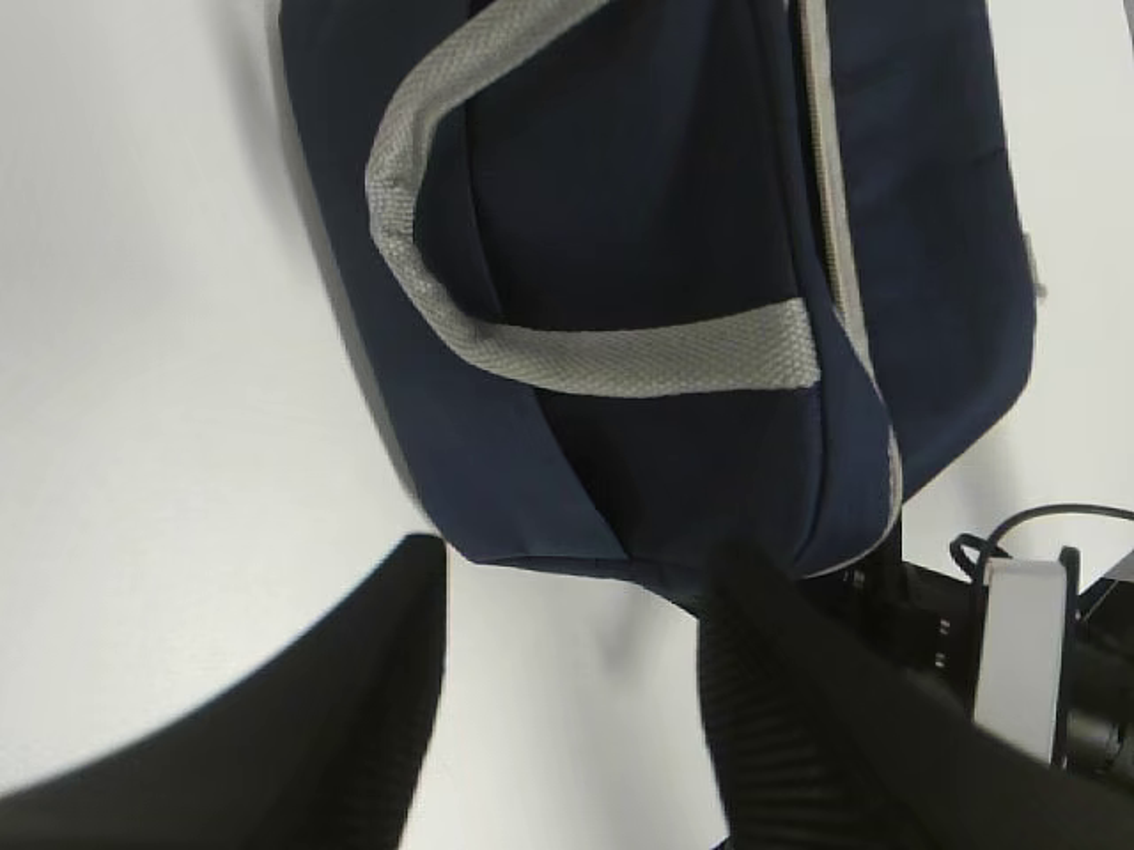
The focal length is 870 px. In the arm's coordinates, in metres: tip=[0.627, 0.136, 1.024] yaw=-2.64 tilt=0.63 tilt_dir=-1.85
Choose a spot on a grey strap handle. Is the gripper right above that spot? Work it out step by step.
Grey strap handle: at (714, 367)
Going straight down, the gripper lands at: (292, 515)
Gap right in the image ≈ 0.066 m
Gap up in the image ≈ 0.044 m
Image right, in the arm's axes = (cos(yaw), sin(yaw)) = (cos(-2.64), sin(-2.64)) = (-0.877, -0.481)
Image up, in the arm's axes = (-sin(yaw), cos(yaw)) = (0.481, -0.877)
Move = gap right × image right + gap up × image up = 0.066 × (-0.877, -0.481) + 0.044 × (0.481, -0.877) = (-0.037, -0.070) m
Goal = tip + move = (0.627, 0.136) + (-0.037, -0.070) = (0.590, 0.066) m
Distance to move = √((-0.037)² + (-0.070)²) = 0.079 m
Lined up (within 0.02 m)? 0.079 ≥ 0.02, so no
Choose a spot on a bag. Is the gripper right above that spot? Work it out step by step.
Bag: at (683, 257)
Going straight down, the gripper lands at: (292, 515)
Gap right in the image ≈ 0.061 m
Gap up in the image ≈ 0.070 m
Image right, in the arm's axes = (cos(yaw), sin(yaw)) = (cos(-2.64), sin(-2.64)) = (-0.877, -0.481)
Image up, in the arm's axes = (-sin(yaw), cos(yaw)) = (0.481, -0.877)
Move = gap right × image right + gap up × image up = 0.061 × (-0.877, -0.481) + 0.070 × (0.481, -0.877) = (-0.020, -0.091) m
Goal = tip + move = (0.627, 0.136) + (-0.020, -0.091) = (0.607, 0.045) m
Distance to move = √((-0.020)² + (-0.091)²) = 0.093 m
Lined up (within 0.02 m)? 0.093 ≥ 0.02, so no
